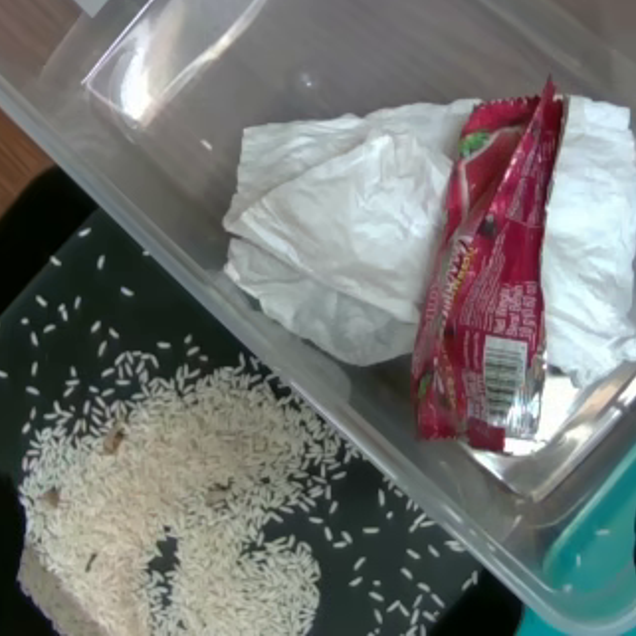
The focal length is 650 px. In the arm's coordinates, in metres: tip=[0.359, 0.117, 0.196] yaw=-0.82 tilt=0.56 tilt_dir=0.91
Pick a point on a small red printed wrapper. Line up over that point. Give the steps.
Small red printed wrapper: pixel (478, 367)
Where the gripper would land: (361, 426)
Error right in the picture ≈ 0.041 m
Error up in the picture ≈ 0.016 m
Picture right, in the arm's axes = (cos(yaw), sin(yaw)) = (cos(-0.82), sin(-0.82)) = (0.682, -0.731)
Picture up, in the arm's axes = (-sin(yaw), cos(yaw)) = (0.731, 0.682)
Move = error right × picture right + error up × picture up = 0.041 × (0.682, -0.731) + 0.016 × (0.731, 0.682) = (0.040, -0.019) m
Goal = tip + move = (0.359, 0.117) + (0.040, -0.019) = (0.399, 0.098) m
Length of the move = √(0.040² + (-0.019)²) = 0.044 m
Lined up before the move (within 0.02 m)? 0.044 ≥ 0.02, so no
